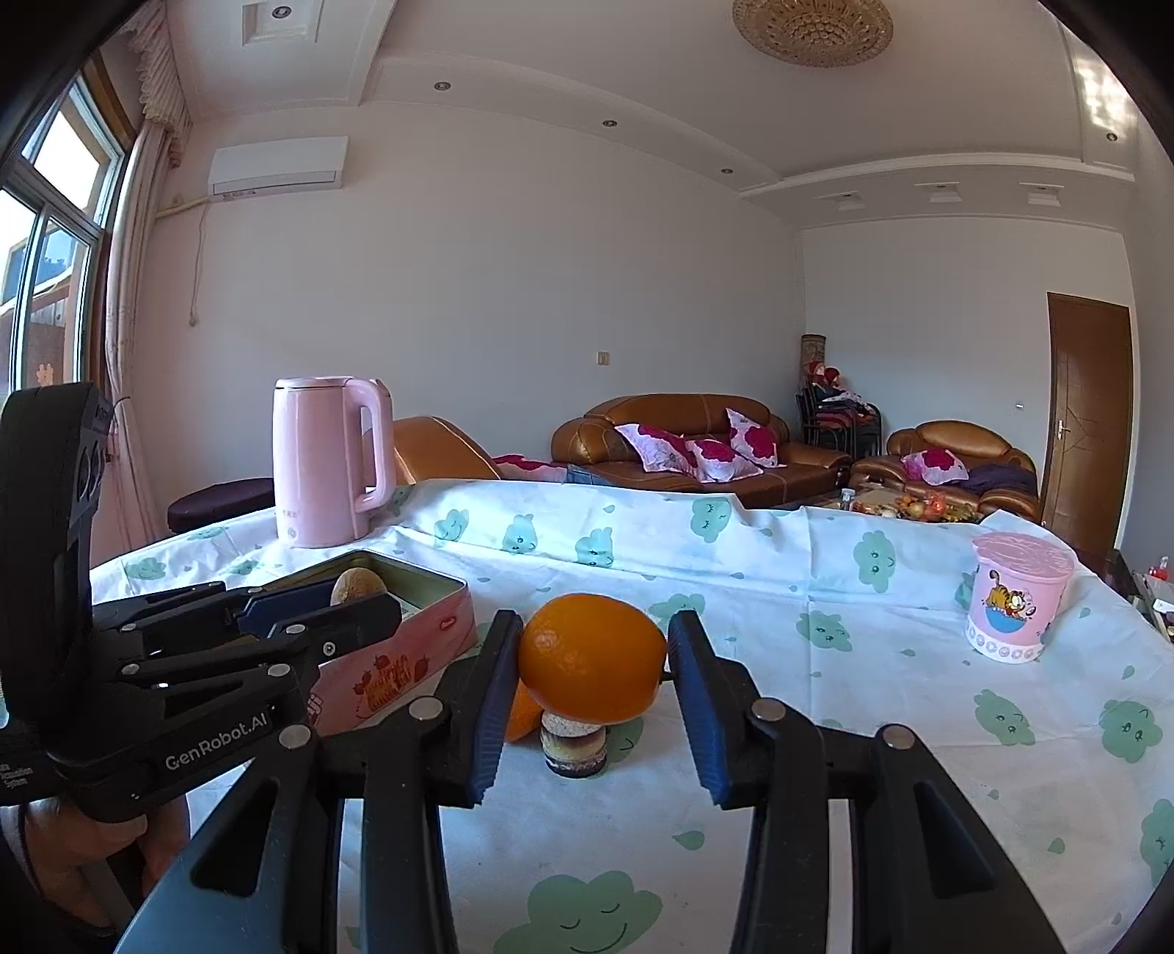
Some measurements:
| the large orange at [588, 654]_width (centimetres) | 3.5 |
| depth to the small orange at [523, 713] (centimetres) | 20.9 |
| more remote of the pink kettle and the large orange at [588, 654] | pink kettle |
